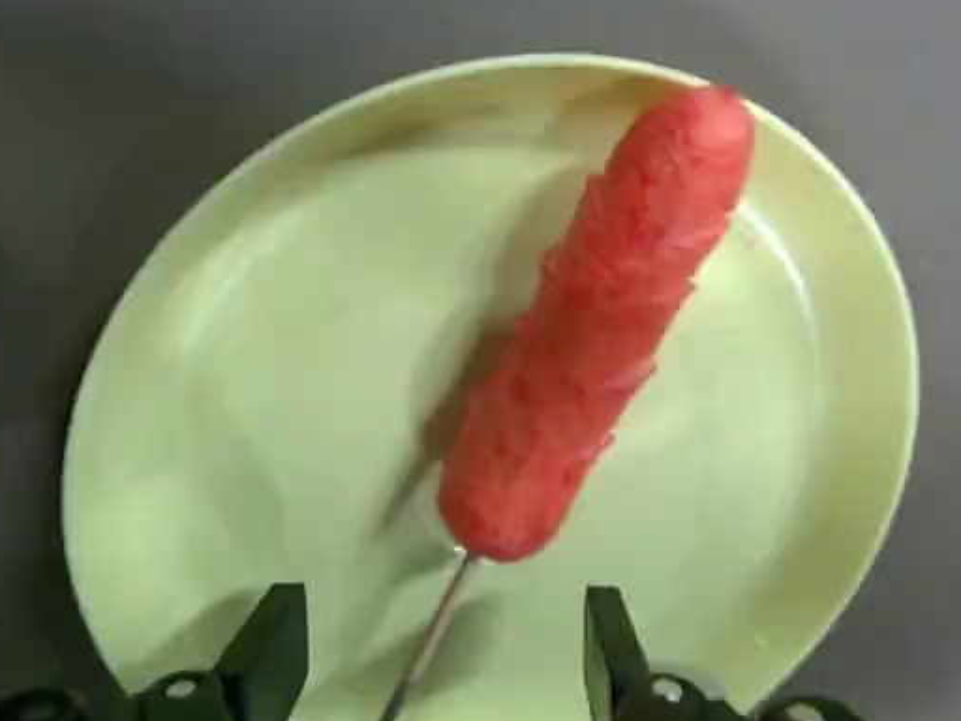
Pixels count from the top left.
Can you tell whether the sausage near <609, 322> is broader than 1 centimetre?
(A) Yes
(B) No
A
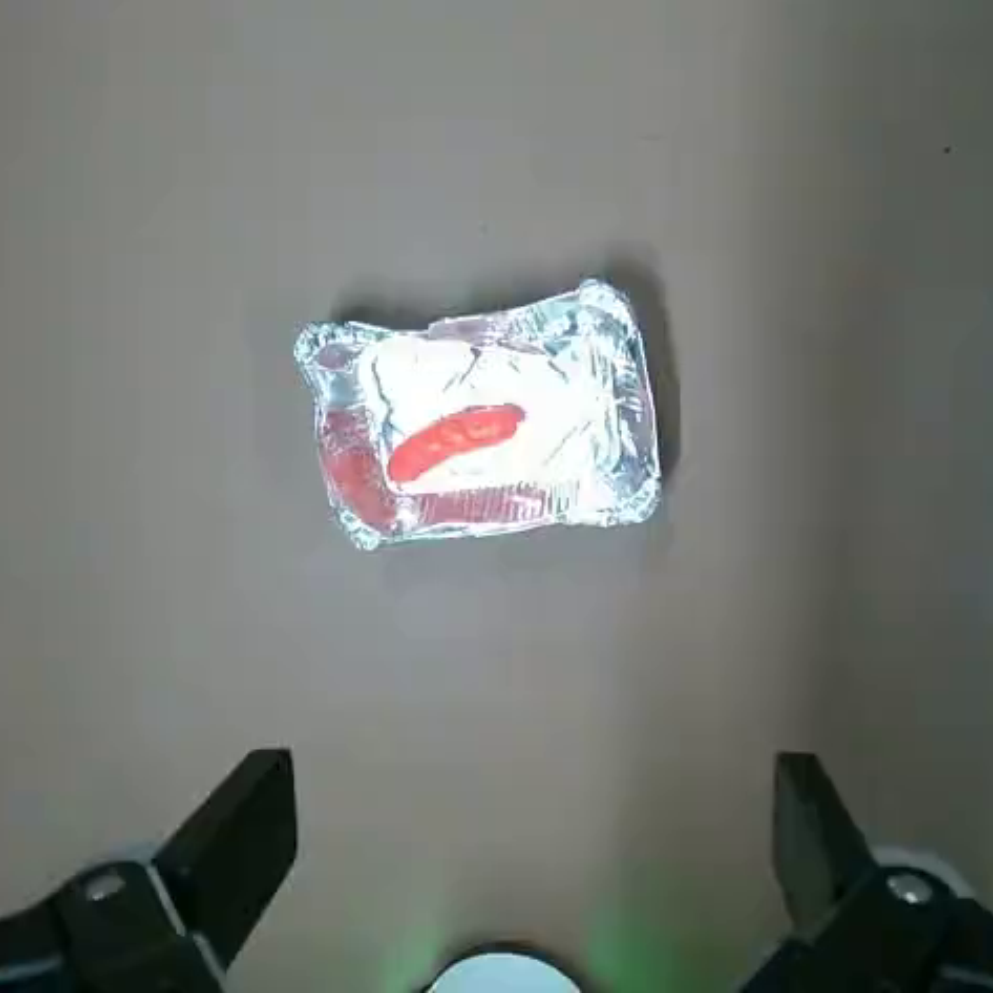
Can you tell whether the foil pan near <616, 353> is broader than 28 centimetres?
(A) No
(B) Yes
A
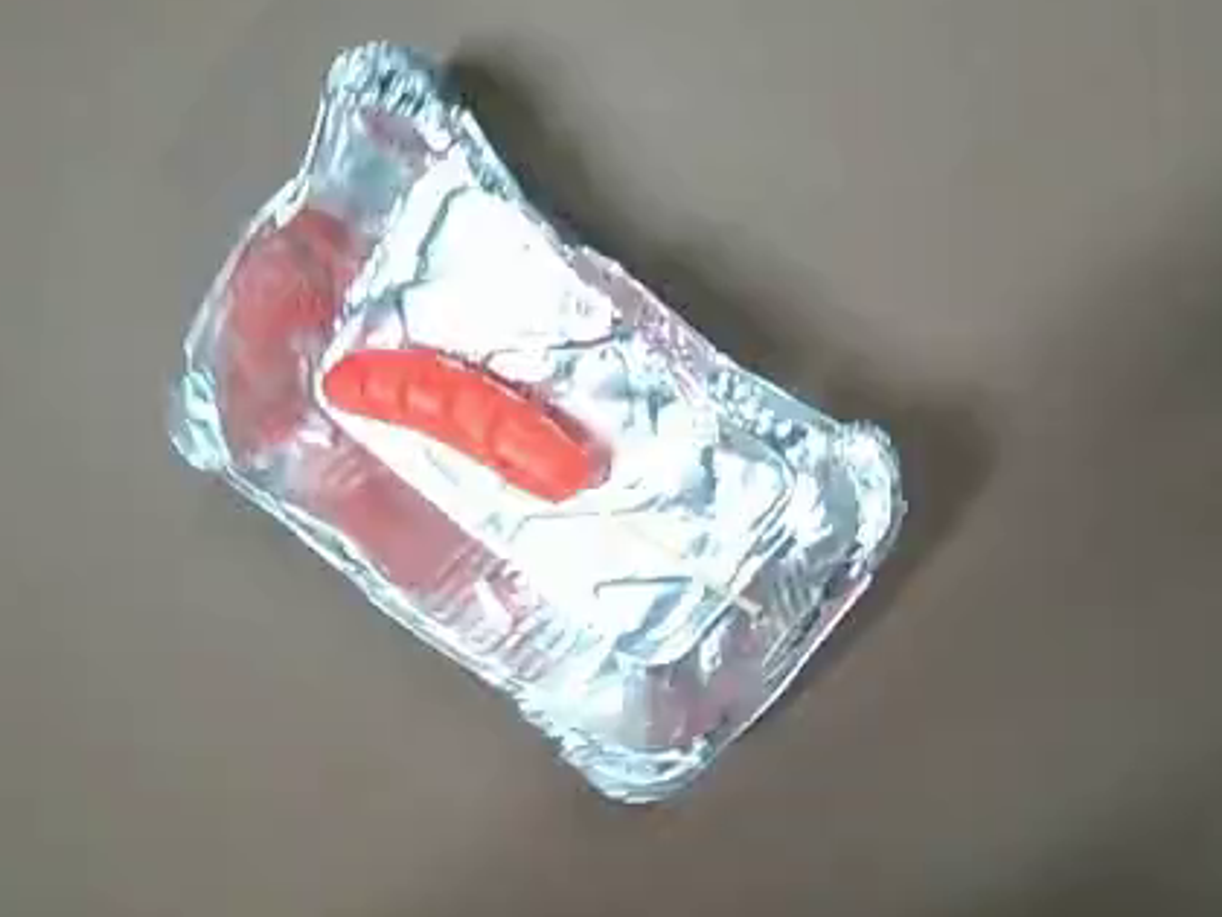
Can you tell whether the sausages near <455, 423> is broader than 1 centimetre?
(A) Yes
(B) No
A
